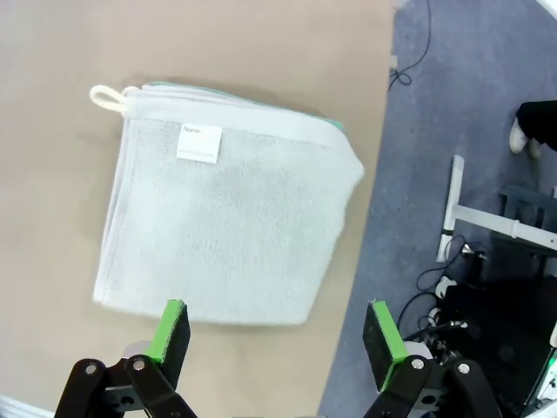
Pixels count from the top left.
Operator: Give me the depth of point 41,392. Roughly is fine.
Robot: 27 cm.
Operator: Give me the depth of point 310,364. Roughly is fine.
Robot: 33 cm.
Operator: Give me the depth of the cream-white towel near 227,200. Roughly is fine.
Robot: 25 cm.
